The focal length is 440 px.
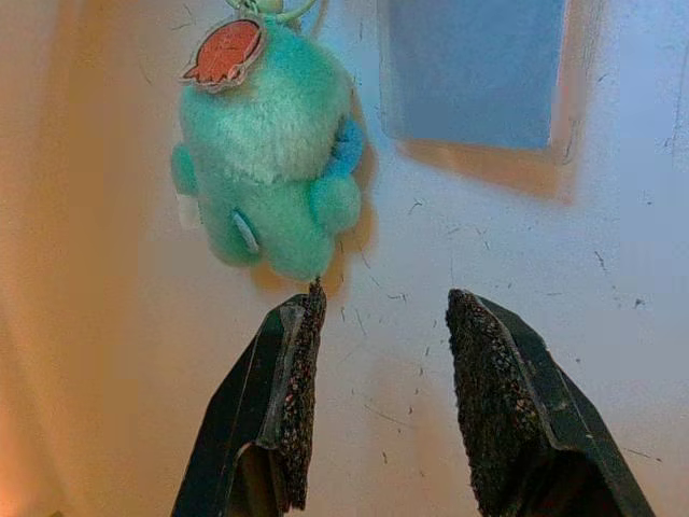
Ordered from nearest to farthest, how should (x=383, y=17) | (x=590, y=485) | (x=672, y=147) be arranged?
(x=590, y=485) → (x=672, y=147) → (x=383, y=17)

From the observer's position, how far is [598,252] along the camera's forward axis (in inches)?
4.88

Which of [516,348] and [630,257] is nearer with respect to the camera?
[516,348]

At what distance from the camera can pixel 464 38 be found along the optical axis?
0.401 feet

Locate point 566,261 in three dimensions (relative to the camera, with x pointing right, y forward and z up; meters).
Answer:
(0.066, 0.130, -0.002)

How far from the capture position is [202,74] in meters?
0.138

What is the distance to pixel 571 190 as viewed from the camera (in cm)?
12.3

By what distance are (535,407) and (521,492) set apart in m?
0.015

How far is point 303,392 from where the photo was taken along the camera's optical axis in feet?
0.257

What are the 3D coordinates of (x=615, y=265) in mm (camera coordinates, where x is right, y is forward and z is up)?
(76, 123, -3)

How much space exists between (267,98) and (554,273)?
0.104 meters

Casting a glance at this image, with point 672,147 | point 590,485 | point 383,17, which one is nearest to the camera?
point 590,485

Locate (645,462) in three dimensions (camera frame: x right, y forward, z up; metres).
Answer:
(0.091, 0.132, -0.063)

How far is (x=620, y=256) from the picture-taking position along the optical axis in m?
0.121

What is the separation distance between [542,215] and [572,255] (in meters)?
0.015

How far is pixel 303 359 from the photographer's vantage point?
83 millimetres

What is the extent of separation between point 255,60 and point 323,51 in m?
0.026

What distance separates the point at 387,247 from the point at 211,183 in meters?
0.067

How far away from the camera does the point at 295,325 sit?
90 mm

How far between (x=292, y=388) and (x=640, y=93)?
10.9cm

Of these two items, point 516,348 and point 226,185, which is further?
point 226,185

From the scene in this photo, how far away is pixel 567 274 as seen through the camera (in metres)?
0.130

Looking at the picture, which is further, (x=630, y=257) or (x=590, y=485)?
(x=630, y=257)
